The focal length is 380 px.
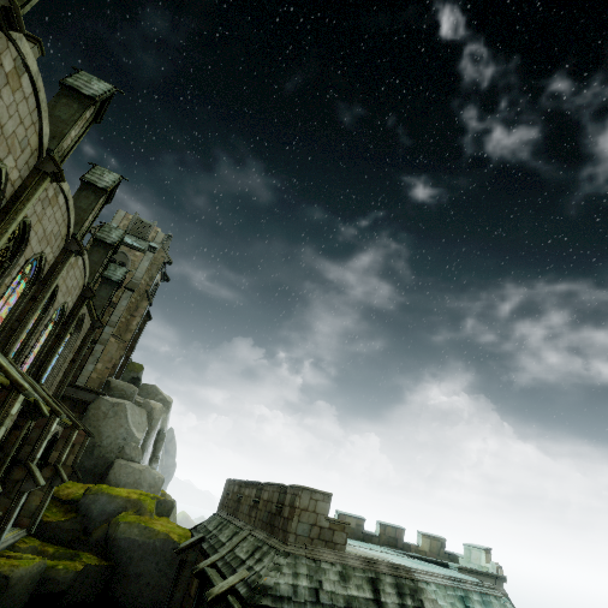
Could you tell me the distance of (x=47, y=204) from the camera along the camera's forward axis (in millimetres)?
17121

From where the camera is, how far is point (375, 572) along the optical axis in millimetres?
13066

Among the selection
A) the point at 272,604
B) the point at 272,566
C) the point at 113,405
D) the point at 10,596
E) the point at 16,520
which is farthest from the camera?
the point at 113,405

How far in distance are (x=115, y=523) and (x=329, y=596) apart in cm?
1543

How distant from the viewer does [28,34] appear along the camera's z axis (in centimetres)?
1699

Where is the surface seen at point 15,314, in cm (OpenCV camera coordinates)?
(-1285, 53, 1810)

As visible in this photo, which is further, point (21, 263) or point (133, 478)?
point (133, 478)

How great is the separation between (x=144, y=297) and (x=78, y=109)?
22482 mm

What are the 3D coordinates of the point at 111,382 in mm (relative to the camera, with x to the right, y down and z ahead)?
(-15671, 6555, 32333)

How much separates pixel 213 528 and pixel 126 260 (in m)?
25.4

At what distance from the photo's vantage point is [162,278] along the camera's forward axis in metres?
41.5

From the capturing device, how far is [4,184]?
13756mm

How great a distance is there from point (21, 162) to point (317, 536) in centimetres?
1666

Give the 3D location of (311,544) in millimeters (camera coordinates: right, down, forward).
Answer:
(307, 8460, 13067)

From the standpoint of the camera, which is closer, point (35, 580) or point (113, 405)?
point (35, 580)

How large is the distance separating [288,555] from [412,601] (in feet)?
15.8

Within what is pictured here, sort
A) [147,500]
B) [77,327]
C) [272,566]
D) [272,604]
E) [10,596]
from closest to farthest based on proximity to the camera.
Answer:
[272,604] < [272,566] < [10,596] < [147,500] < [77,327]

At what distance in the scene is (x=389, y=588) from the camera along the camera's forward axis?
12812 millimetres

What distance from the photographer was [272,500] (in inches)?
628

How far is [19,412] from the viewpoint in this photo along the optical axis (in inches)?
577

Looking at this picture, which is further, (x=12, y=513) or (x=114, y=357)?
(x=114, y=357)

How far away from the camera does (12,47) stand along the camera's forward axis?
38.7ft

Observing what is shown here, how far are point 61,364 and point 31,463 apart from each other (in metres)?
12.7
